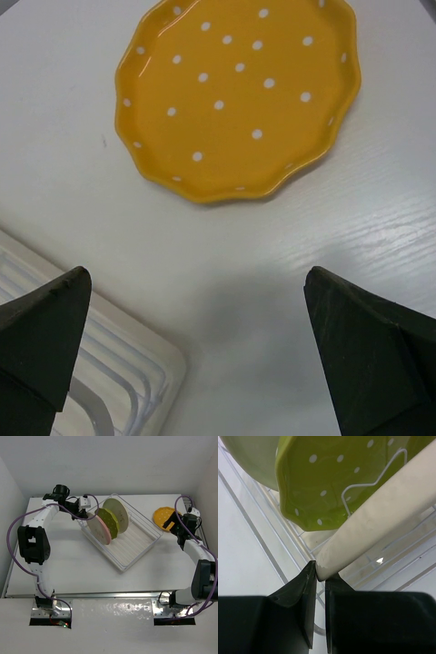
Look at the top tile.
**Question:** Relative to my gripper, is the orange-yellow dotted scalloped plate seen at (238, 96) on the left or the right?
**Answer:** right

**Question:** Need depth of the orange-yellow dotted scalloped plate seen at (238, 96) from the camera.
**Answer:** I'd estimate 25 cm.

